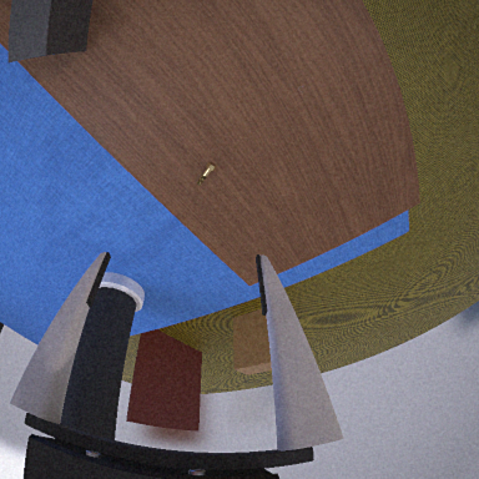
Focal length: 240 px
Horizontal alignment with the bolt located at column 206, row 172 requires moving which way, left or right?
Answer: Right
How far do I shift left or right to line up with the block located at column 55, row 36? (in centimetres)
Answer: 8.8cm left
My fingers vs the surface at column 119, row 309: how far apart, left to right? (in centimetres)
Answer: 11.7cm left
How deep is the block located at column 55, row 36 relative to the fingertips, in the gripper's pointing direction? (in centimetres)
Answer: 6.5cm
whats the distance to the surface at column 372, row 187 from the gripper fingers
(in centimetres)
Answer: 22.5cm
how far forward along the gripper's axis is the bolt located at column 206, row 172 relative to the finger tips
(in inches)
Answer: 4.2in
